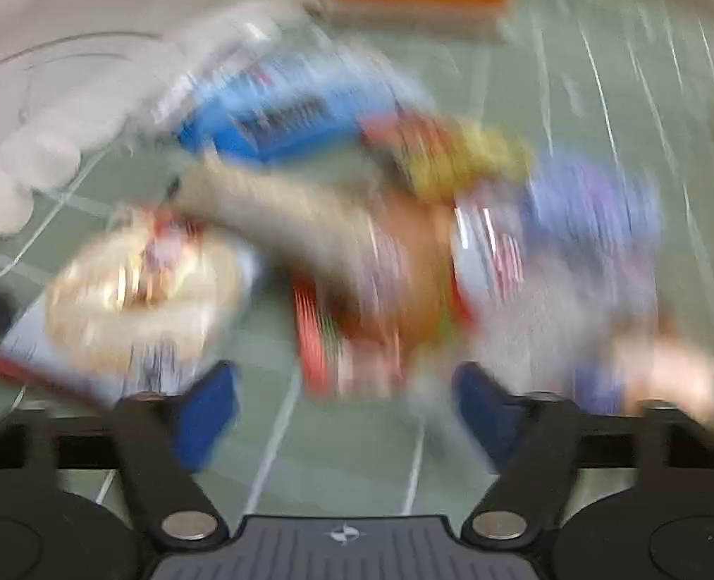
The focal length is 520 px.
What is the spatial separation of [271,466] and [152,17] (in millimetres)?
414

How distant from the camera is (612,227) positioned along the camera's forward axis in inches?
9.09

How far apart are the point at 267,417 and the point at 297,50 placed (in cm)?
29.2

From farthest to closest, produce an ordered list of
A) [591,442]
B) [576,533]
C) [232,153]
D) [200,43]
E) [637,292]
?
[200,43] > [232,153] > [637,292] > [591,442] > [576,533]

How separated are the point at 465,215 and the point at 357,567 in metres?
0.203

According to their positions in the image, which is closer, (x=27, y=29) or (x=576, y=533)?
(x=576, y=533)

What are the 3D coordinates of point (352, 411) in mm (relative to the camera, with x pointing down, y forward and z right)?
(46, 199, -1)

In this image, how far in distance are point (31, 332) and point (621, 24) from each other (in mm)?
569

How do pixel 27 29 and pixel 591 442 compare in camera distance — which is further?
pixel 27 29

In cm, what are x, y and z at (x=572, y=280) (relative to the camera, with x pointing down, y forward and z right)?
(-0.3, 22.1, 9.6)

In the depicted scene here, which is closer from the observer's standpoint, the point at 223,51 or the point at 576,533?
the point at 576,533

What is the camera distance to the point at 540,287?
8.63 inches

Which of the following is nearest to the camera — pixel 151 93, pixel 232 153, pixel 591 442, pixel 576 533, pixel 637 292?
pixel 576 533

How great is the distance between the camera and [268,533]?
5.8 centimetres

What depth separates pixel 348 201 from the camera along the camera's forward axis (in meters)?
0.253

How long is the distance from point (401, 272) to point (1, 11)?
44.3 cm

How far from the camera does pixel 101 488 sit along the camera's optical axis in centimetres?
15.5

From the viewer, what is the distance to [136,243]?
22.2 cm

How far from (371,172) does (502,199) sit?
3.05 inches

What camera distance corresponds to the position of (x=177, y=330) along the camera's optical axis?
0.199 metres

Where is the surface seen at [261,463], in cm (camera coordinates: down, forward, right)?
(6.3, 18.3, -3.4)

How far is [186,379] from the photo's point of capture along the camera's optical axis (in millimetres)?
192

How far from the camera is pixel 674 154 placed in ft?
1.094
